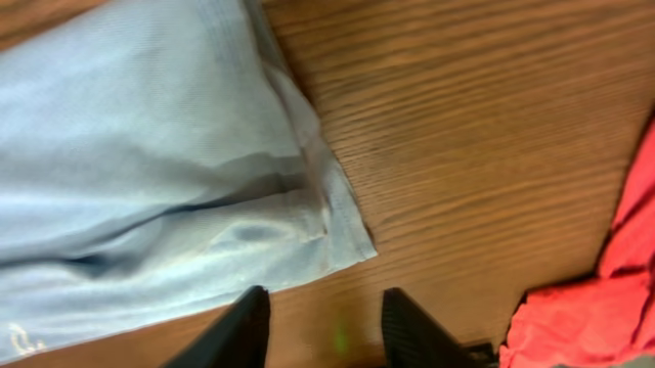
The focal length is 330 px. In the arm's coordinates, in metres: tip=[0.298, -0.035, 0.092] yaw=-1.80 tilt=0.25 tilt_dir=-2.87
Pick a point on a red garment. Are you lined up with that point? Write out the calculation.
Red garment: at (583, 323)
Spot straight below the gripper: (302, 136)
Error right in the picture ≈ 0.251 m
Error up in the picture ≈ -0.201 m
Picture right, in the arm's axes = (cos(yaw), sin(yaw)) = (cos(-1.80), sin(-1.80)) = (-0.227, -0.974)
Picture up, in the arm's axes = (-sin(yaw), cos(yaw)) = (0.974, -0.227)
Move = error right × picture right + error up × picture up = 0.251 × (-0.227, -0.974) + (-0.201) × (0.974, -0.227) = (-0.253, -0.199) m
Target = tip + move = (0.298, -0.035) + (-0.253, -0.199) = (0.045, -0.234) m
Length of the move = √((-0.253)² + (-0.199)²) = 0.322 m
Lined up (within 0.02 m)? 0.322 ≥ 0.02, so no
